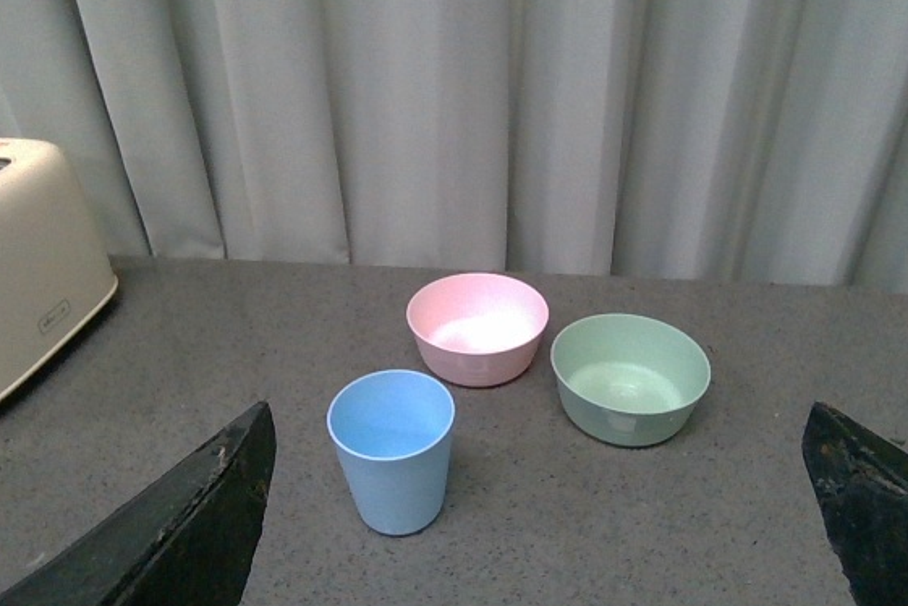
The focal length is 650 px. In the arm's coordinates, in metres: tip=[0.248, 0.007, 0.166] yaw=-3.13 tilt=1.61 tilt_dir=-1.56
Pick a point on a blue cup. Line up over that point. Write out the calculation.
Blue cup: pixel (392, 420)
Going straight down, the gripper lands: below the image
Gap right in the image ≈ -0.071 m
Gap up in the image ≈ 0.266 m
Image right, in the arm's axes = (cos(yaw), sin(yaw)) = (cos(-3.13), sin(-3.13)) = (-1.000, -0.012)
Image up, in the arm's axes = (-sin(yaw), cos(yaw)) = (0.012, -1.000)
Move = gap right * image right + gap up * image up = -0.071 * (-1.000, -0.012) + 0.266 * (0.012, -1.000) = (0.074, -0.265) m
New position = tip + move = (0.248, 0.007) + (0.074, -0.265) = (0.322, -0.258) m
Distance to move = sqrt(0.074^2 + (-0.265)^2) = 0.275 m
Lined up before the move (within 0.02 m)? 0.275 >= 0.02, so no
